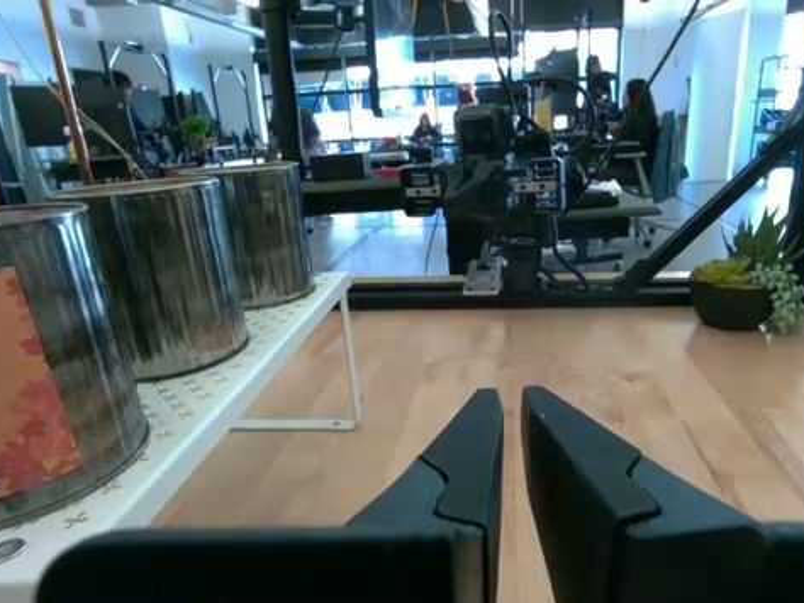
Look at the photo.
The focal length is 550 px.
The side of the gripper that the bare metal tin at (263, 195) is on is the left.
With the gripper as reference, the metal candle jar at (26, 415) sits to the left.
The remaining forward travel before the fingers are even with the bare metal tin at (263, 195) is 24.8 centimetres.
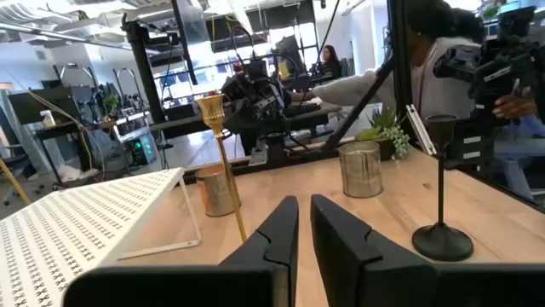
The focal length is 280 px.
The side of the gripper that the metal cup at (360, 153) is on is the right.
With the gripper as reference, the short black candlestick holder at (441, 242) sits to the right.
The remaining forward travel before the fingers are even with the metal cup at (360, 153) is 37.4 centimetres.
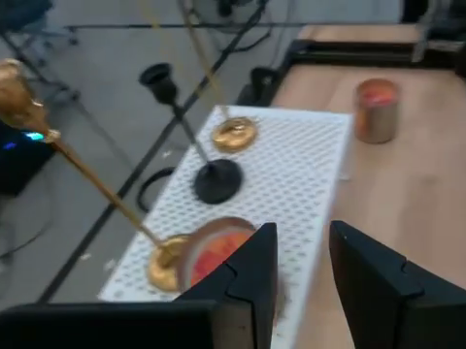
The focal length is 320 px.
The side of the gripper that the short black candlestick holder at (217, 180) is on is the left.
The remaining forward travel before the fingers are even with the short black candlestick holder is 26.8 centimetres.
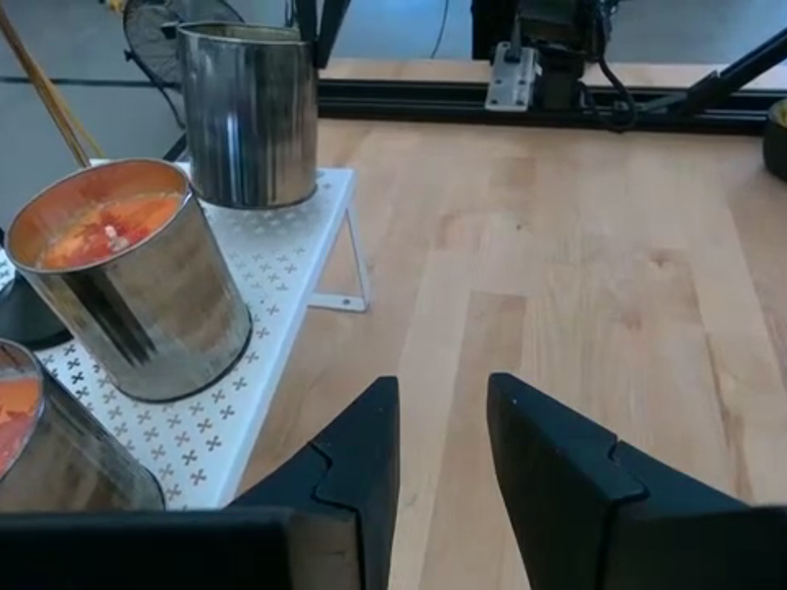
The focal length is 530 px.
The side of the gripper that the metal cup at (248, 72) is on is the left.
The remaining forward travel before the fingers are even with the round candle jar at (125, 215) is 13.3 centimetres.
